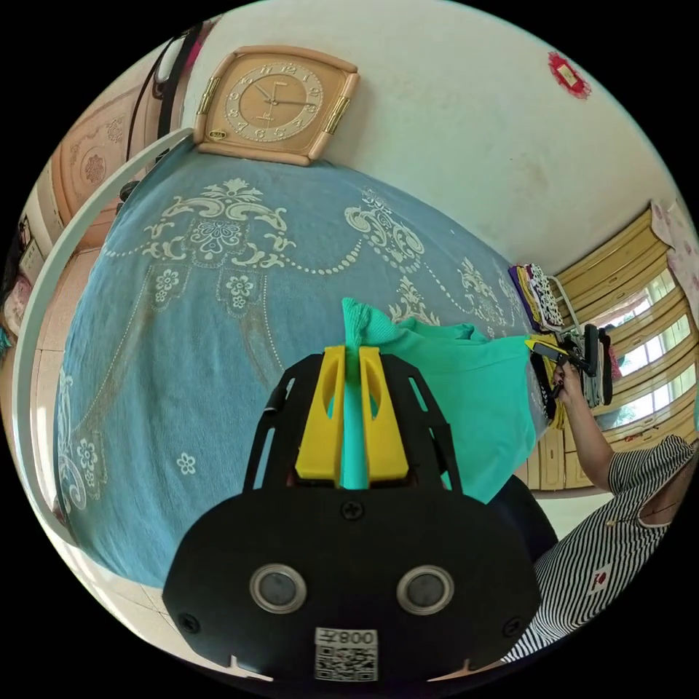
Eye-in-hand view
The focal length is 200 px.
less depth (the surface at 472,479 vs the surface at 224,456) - the surface at 224,456
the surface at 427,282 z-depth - 47.2 cm
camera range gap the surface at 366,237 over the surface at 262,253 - 13.3 cm
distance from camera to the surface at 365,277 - 38.0 cm
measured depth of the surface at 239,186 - 32.0 cm
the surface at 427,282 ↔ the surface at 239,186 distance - 50.8 cm
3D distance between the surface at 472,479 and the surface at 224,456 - 40.7 cm
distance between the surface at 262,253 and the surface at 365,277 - 19.6 cm
